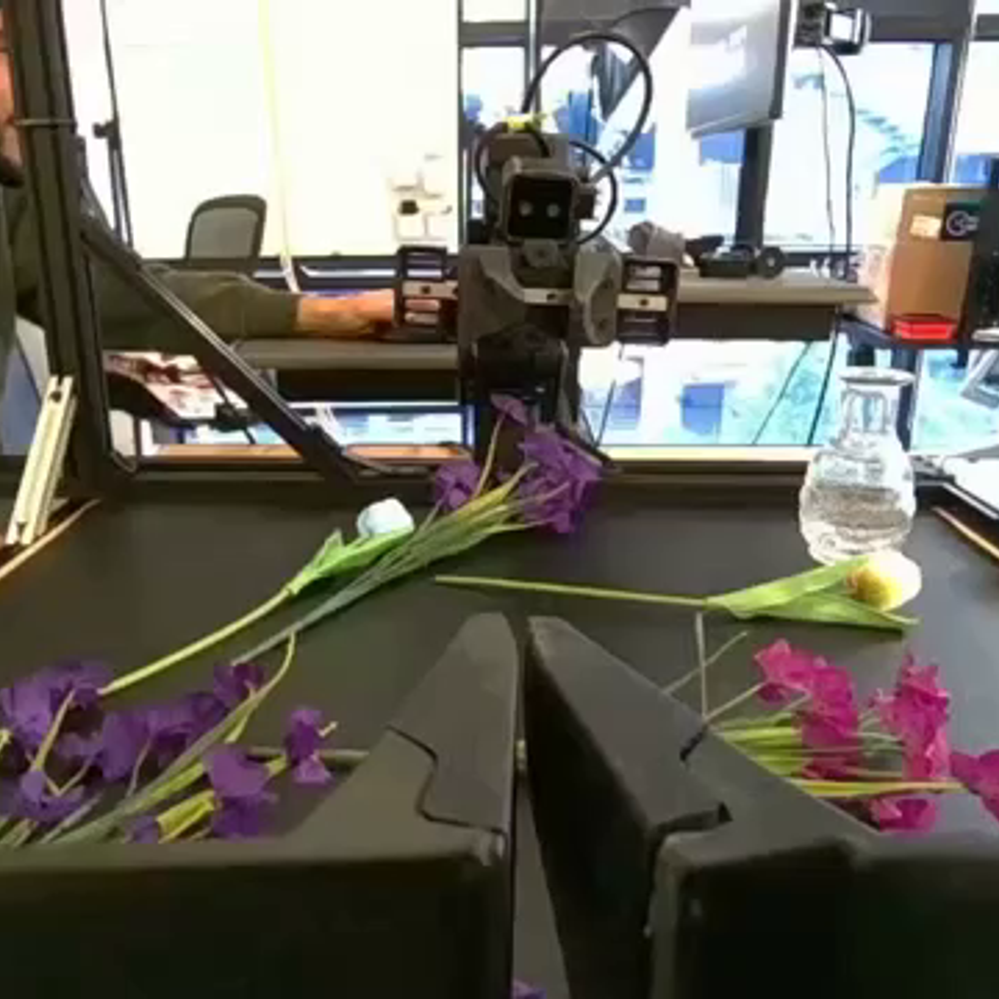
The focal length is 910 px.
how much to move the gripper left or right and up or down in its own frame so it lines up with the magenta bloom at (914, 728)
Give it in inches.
Go 7.3 inches to the right and 6.6 inches down.
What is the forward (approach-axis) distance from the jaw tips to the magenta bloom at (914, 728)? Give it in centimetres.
Roughly 22.6 centimetres ahead of the tips.
